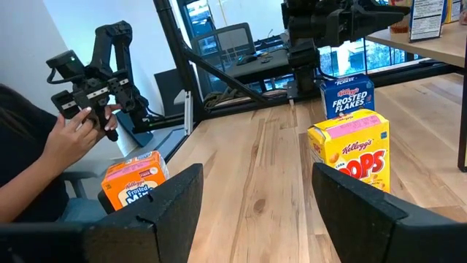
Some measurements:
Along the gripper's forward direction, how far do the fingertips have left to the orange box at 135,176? 16.1 centimetres
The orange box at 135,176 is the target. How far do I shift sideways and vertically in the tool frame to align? Left by 13.9 centimetres and down by 10.0 centimetres
